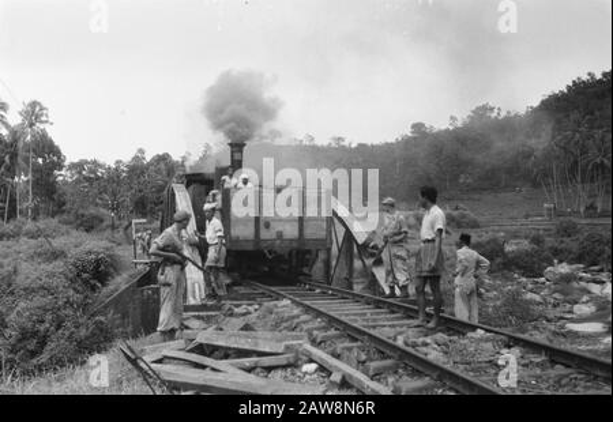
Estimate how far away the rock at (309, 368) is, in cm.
547.9
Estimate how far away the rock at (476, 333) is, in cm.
616.4
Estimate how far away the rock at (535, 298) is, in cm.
989.5
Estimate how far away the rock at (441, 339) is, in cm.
613.3
